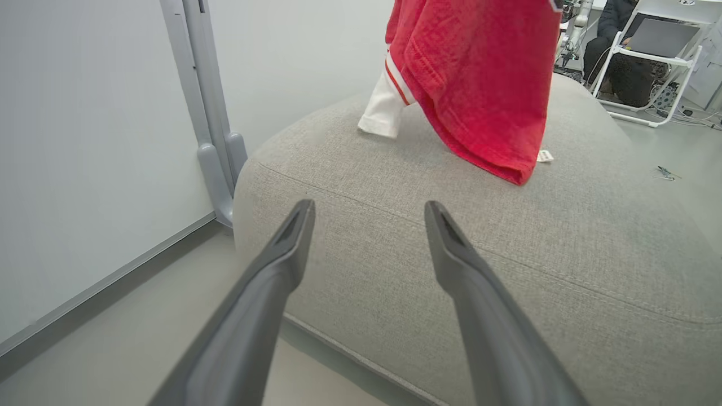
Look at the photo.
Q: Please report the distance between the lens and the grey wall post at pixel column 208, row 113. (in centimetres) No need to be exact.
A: about 55 cm
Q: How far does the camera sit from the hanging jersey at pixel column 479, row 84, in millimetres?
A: about 281 mm
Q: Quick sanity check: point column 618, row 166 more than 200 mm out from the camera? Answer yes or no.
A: yes
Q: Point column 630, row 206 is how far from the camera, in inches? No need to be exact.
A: about 10 in
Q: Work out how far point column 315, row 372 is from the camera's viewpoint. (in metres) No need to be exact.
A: about 0.44 m
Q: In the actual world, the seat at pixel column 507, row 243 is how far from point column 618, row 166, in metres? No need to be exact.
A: about 0.20 m
